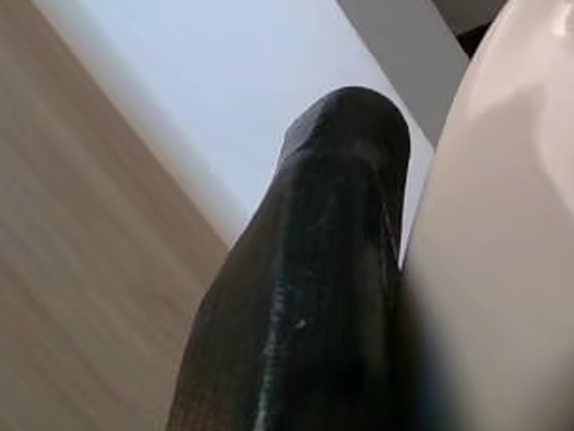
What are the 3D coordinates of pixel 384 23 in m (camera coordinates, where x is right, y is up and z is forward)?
(0.113, 0.220, 0.845)

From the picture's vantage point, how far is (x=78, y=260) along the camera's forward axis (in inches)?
41.39

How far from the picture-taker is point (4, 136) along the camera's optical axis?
1.02m

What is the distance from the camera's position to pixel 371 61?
835 millimetres

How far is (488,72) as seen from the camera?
6.7cm

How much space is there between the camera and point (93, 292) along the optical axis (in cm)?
105.4

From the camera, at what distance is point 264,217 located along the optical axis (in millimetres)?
65

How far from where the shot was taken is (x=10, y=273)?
100.2cm

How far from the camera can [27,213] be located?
1020mm

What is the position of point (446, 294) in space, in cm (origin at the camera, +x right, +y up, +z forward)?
(1.3, -0.7, 6.3)

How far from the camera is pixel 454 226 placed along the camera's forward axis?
0.06 metres

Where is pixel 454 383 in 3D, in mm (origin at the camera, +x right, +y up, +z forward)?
(14, -13, 61)
